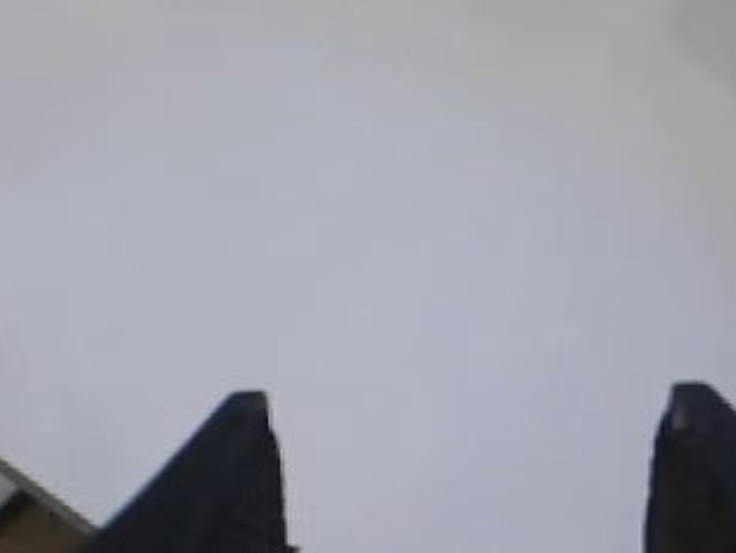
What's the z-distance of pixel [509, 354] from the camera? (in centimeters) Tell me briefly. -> About 49.8 cm.
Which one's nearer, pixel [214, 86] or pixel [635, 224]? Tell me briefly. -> I'd say pixel [635, 224].
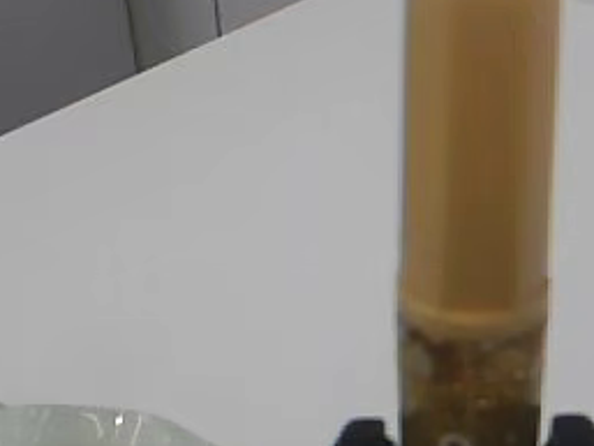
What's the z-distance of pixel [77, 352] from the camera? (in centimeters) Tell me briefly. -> About 58.0 cm.
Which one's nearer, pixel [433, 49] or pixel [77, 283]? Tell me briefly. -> I'd say pixel [433, 49].
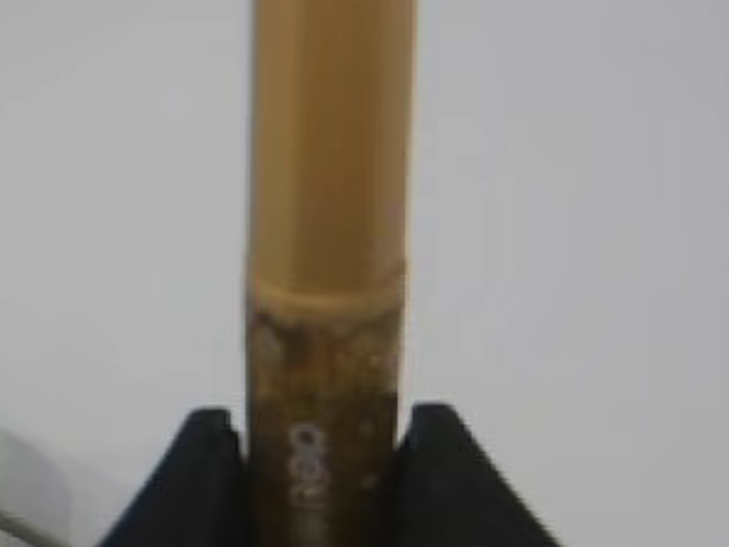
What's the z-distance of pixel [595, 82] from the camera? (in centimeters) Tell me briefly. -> About 60.8 cm.
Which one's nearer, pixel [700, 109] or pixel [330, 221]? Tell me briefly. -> I'd say pixel [330, 221].
